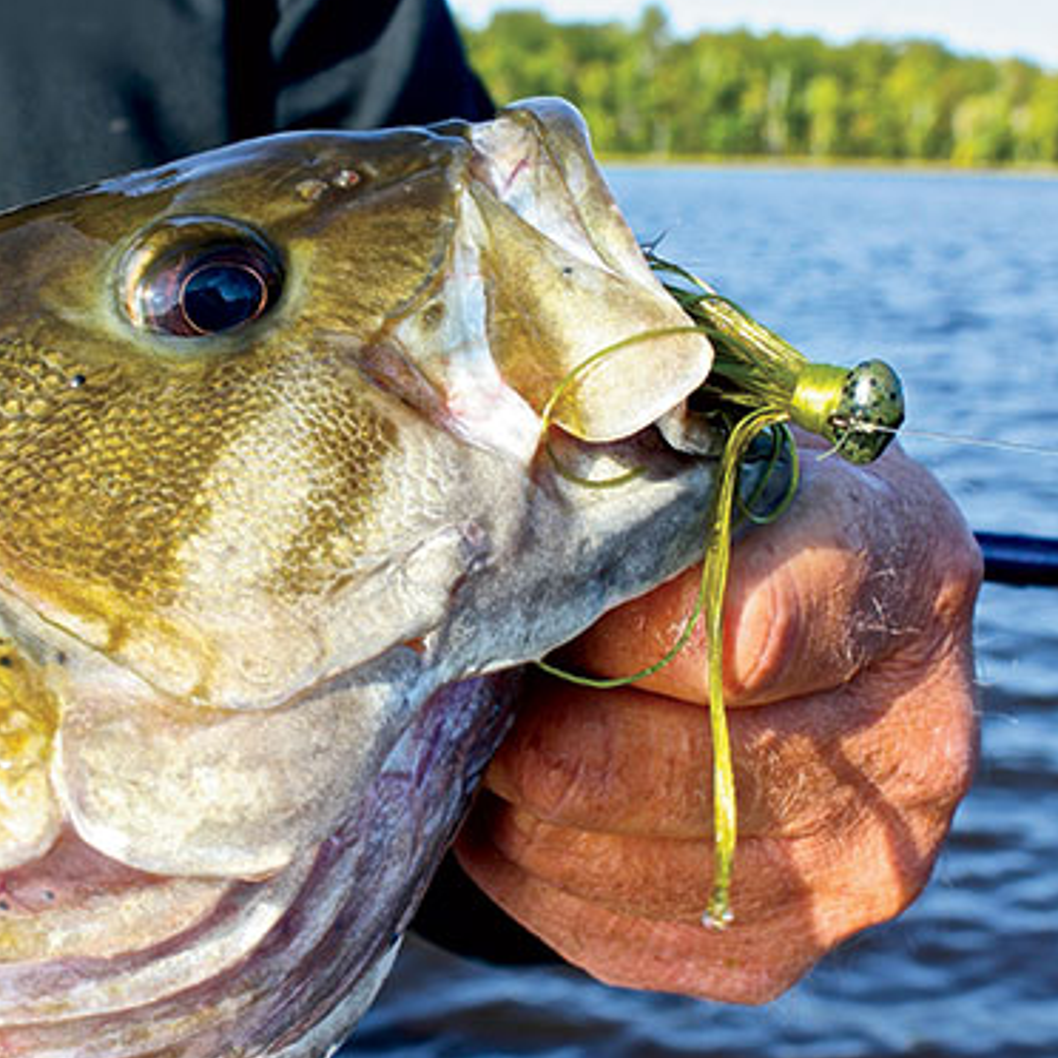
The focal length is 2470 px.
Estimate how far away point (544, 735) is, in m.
0.414
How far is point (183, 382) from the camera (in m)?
0.354
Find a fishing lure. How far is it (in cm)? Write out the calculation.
Position in the image: (752, 433)
Edges: (706, 922), (769, 331)
Apparent size = sqrt((769 - 706)**2 + (922 - 331)**2) = 594 px
Physical size ~ 9.0 cm
Distance = focal length * physical size / apparent size = 2470 * 9.0 / 594 = 37.4 cm
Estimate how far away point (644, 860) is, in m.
0.439
